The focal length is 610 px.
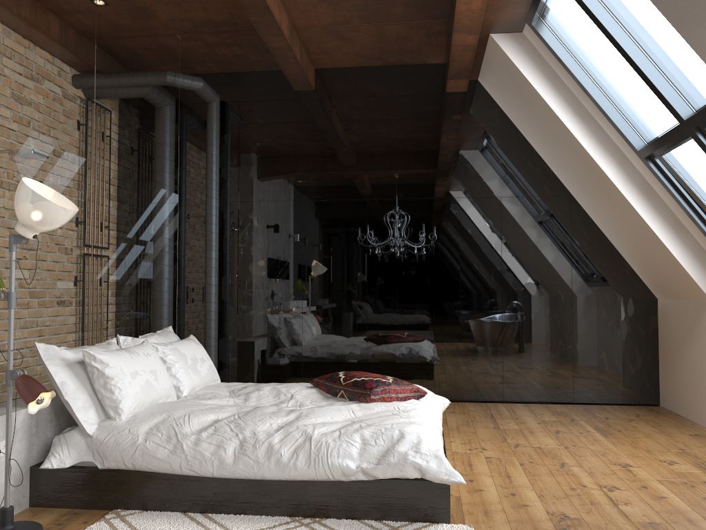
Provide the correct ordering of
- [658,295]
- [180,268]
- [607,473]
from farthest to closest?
[180,268] > [658,295] > [607,473]

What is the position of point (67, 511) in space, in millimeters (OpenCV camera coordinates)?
(-1396, 1207, 2993)

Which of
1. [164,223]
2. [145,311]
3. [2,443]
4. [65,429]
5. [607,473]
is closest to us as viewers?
[2,443]

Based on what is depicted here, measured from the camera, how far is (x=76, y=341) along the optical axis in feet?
12.6

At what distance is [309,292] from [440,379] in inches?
61.7

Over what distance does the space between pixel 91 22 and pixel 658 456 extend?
15.4 feet

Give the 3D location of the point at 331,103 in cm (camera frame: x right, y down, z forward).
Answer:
(-22, -165, 625)

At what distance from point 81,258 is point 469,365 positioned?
145 inches

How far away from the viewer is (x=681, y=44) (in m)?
3.42

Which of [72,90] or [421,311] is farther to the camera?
[421,311]

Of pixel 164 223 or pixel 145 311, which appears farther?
pixel 164 223

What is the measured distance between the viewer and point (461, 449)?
164 inches

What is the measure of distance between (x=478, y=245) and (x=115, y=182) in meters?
3.39

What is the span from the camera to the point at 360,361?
6.11 meters

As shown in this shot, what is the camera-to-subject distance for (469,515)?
2934 millimetres

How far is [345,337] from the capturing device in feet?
20.1

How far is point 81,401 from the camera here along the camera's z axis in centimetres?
314

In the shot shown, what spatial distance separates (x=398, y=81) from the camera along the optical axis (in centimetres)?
618

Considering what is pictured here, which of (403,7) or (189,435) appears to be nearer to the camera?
(189,435)

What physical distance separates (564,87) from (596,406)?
9.58ft

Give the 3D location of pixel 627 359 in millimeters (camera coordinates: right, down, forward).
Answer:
(2607, 902, 5817)

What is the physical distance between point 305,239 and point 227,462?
3511 mm

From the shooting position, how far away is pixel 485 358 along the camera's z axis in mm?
5971
